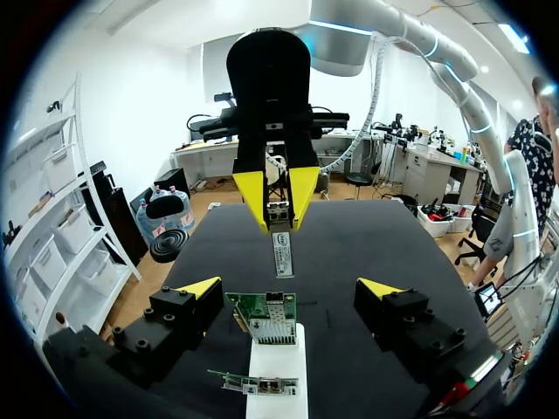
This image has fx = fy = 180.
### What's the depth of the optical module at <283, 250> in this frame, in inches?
Around 4.9in

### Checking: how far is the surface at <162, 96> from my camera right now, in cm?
Around 180.7cm

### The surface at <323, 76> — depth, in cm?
Around 213.6cm

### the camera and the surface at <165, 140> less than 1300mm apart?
No

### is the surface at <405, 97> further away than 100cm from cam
Yes

